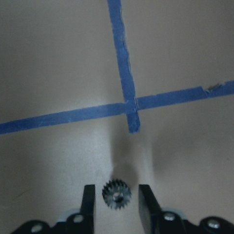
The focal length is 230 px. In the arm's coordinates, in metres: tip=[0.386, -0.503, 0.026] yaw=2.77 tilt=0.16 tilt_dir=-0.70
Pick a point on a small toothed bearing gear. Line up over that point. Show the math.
Small toothed bearing gear: pixel (116, 196)
Going straight down, the gripper lands at: (120, 183)
Offset right in the picture ≈ -0.003 m
Offset up in the picture ≈ -0.011 m
Picture right, in the arm's axes = (cos(yaw), sin(yaw)) = (cos(2.77), sin(2.77)) = (-0.932, 0.363)
Picture up, in the arm's axes = (-sin(yaw), cos(yaw)) = (-0.363, -0.932)
Move = offset right × picture right + offset up × picture up = -0.003 × (-0.932, 0.363) + (-0.011) × (-0.363, -0.932) = (0.007, 0.009) m
Target = tip + move = (0.386, -0.503) + (0.007, 0.009) = (0.393, -0.494) m
Distance to move = √(0.007² + 0.009²) = 0.011 m
Lined up before the move (within 0.02 m)? 0.011 < 0.02, so yes
